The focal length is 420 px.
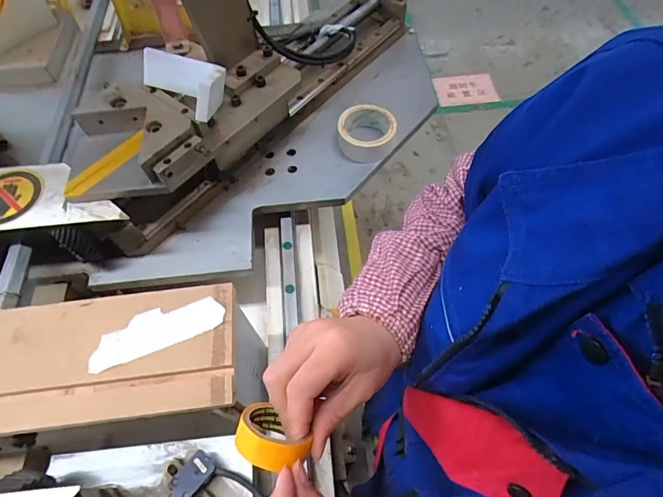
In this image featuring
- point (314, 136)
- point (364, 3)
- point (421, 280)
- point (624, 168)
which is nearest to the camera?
point (624, 168)

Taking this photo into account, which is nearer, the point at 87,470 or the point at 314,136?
the point at 87,470

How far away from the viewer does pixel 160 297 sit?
0.48 meters

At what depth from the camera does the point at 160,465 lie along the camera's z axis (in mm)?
503

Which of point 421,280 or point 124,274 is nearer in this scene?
point 421,280

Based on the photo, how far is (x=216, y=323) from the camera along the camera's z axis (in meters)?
0.47

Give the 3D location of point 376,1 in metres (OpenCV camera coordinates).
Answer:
(0.093, -0.512, 0.870)

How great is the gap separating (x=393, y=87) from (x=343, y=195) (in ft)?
0.89

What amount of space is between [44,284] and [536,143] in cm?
71.9

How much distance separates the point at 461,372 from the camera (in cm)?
25.7

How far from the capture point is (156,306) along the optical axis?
18.84 inches

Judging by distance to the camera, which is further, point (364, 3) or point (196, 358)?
point (364, 3)

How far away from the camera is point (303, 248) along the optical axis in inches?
29.42

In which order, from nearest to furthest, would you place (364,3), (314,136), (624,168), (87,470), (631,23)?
(624,168) < (87,470) < (314,136) < (364,3) < (631,23)

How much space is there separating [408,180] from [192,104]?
130.9 centimetres

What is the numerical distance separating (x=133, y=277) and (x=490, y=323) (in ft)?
1.86

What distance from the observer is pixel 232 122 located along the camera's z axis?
0.63 m

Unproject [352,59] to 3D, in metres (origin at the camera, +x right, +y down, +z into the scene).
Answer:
(0.041, -0.371, 0.823)

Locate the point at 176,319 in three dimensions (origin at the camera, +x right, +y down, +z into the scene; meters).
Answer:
(-0.175, 0.080, 0.473)

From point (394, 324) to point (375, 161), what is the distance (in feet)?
1.51

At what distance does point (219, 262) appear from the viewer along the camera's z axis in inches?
25.59

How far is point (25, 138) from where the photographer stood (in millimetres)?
786

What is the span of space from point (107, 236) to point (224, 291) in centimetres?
24.8
